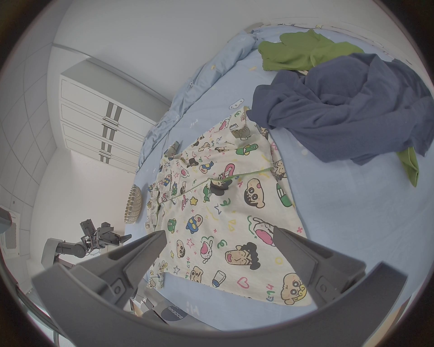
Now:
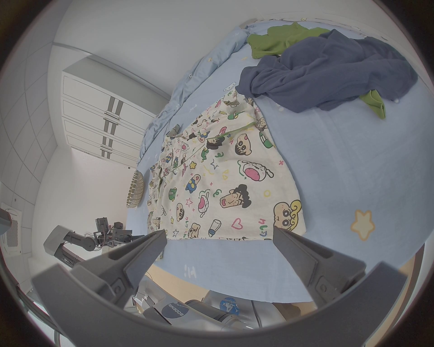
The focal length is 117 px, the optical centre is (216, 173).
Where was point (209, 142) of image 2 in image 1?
[213, 184]
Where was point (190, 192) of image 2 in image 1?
[192, 232]
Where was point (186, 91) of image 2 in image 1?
[186, 101]
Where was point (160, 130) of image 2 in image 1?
[159, 141]
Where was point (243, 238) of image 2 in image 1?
[249, 297]
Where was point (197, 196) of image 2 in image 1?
[199, 239]
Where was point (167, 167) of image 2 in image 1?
[165, 193]
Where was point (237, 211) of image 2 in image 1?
[244, 271]
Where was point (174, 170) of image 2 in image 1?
[173, 198]
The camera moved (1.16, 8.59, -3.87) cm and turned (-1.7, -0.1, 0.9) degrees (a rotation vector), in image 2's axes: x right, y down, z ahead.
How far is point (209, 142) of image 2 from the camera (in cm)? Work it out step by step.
Match in image 1: (213, 184)
Lens distortion: small
Without the rotation = (213, 184) rotated by (1.7, 0.1, -0.9) degrees = (213, 181)
Parallax in y = 181 - 142 = 39 px
Pixels from centre = 181 - 173 = 8 px
Depth = (focal length * move down - pixels from centre * move ahead) / parallax = (117 * 8.59 - 8 * (-3.87)) / 39 = (1005.03 - (-30.96)) / 39 = 1035.99 / 39 = 26.6 cm
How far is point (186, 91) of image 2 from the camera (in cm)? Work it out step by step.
Match in image 1: (186, 101)
Lens distortion: too large to triangulate
Depth: about 64.7 cm
